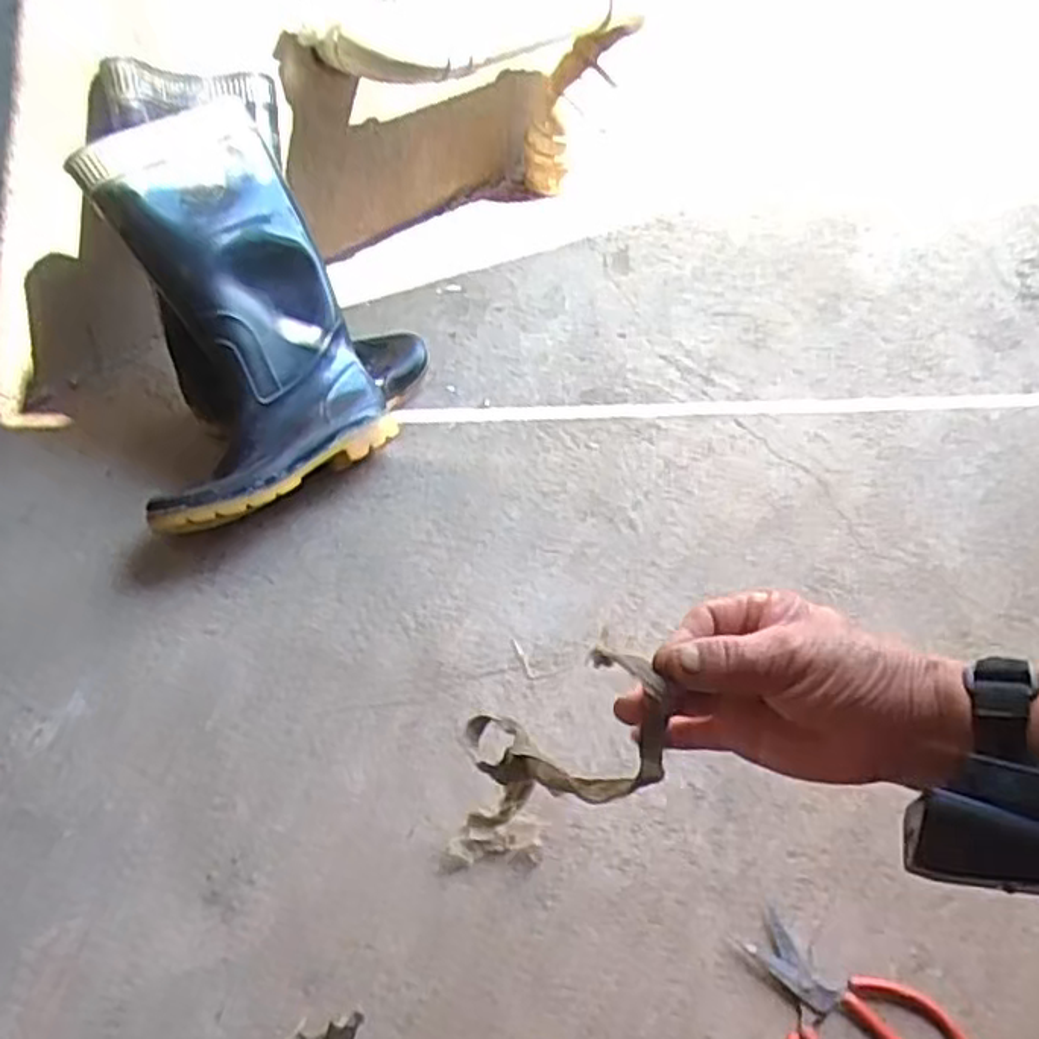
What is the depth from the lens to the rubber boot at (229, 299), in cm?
89.5
